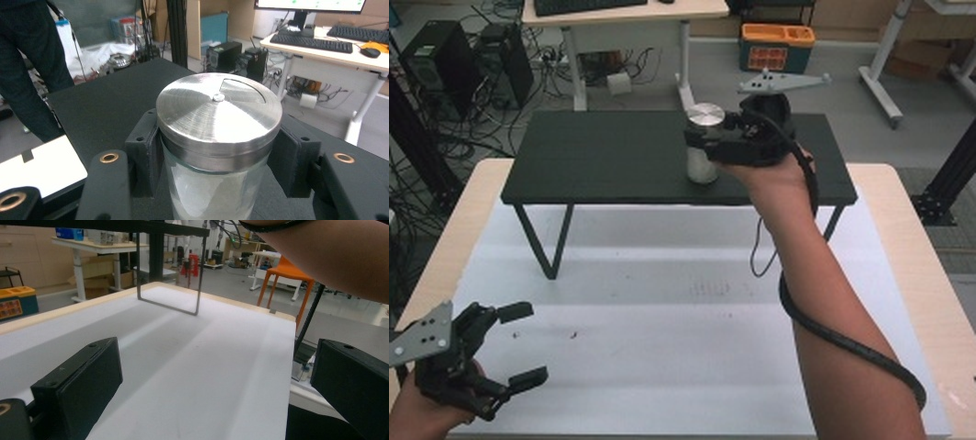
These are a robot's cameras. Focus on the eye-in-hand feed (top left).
[INFO] lens-to-spot at pixel column 207, row 56 distance: 6.8ft
[INFO] distance from camera to the spot at pixel column 133, row 39: 9.8ft
[INFO] the brushed-metal lid at pixel column 219, row 114 to the spot at pixel column 358, row 128 dist: 6.0ft
[INFO] sensor-to-spot at pixel column 309, row 102 distance: 5.8ft
[INFO] the spot at pixel column 207, row 56 / the spot at pixel column 133, row 39 distance: 4.8ft
[INFO] estimated depth of the spot at pixel column 58, row 147: 1.7ft
[INFO] distance camera to the spot at pixel column 358, row 128: 4.8ft
[INFO] real distance the spot at pixel column 309, row 102 to the spot at pixel column 98, row 179: 6.6ft
